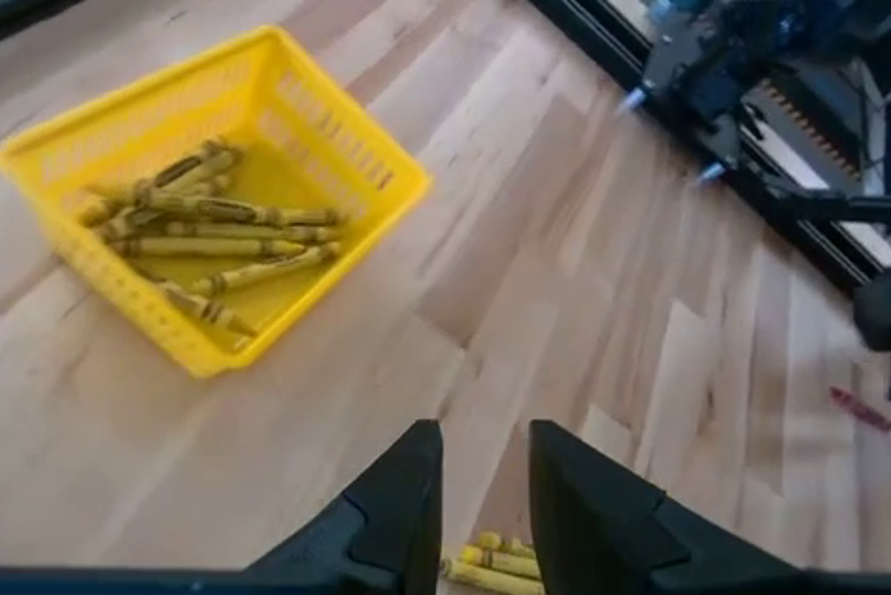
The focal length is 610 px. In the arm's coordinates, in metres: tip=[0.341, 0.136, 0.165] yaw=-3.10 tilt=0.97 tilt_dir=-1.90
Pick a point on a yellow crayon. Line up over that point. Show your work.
Yellow crayon: pixel (495, 582)
Going straight down, the gripper lands at: (255, 590)
Offset right in the picture: about 0.114 m
Offset up in the picture: about 0.011 m
Picture right, in the arm's axes = (cos(yaw), sin(yaw)) = (cos(-3.10), sin(-3.10)) = (-0.999, -0.042)
Picture up, in the arm's axes = (-sin(yaw), cos(yaw)) = (0.042, -0.999)
Move = offset right * picture right + offset up * picture up = 0.114 * (-0.999, -0.042) + 0.011 * (0.042, -0.999) = (-0.113, -0.016) m
New position = tip + move = (0.341, 0.136) + (-0.113, -0.016) = (0.228, 0.120) m
Length of the move = sqrt((-0.113)^2 + (-0.016)^2) = 0.114 m
Lined up before the move (within 0.02 m)? 0.114 >= 0.02, so no
